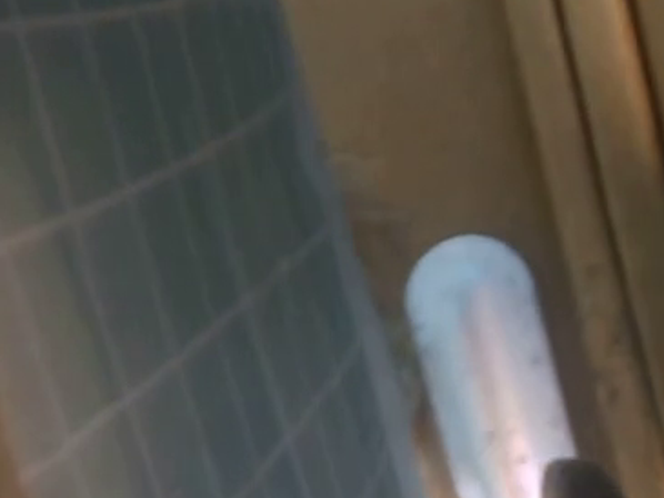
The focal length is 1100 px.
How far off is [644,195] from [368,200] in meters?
0.03

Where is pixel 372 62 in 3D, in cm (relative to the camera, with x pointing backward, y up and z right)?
(-12.9, 2.1, 0.5)

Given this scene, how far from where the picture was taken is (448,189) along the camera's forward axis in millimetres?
129

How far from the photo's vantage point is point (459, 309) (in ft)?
0.42

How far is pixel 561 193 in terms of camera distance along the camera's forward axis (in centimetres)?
12.2

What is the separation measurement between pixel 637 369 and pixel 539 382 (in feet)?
0.04

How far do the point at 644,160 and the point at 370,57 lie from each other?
0.03 meters

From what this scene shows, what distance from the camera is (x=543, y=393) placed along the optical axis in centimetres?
13.0

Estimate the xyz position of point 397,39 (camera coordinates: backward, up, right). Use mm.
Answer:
(-126, 24, 7)

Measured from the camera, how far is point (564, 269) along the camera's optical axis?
0.12 metres

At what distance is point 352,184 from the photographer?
135 millimetres

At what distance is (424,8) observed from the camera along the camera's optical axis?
12.4cm

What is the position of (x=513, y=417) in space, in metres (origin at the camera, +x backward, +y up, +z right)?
(-0.130, -0.020, 0.022)

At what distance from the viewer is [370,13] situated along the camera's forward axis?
0.417ft

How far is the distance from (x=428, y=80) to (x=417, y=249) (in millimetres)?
20

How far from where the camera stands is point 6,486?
0.18 m
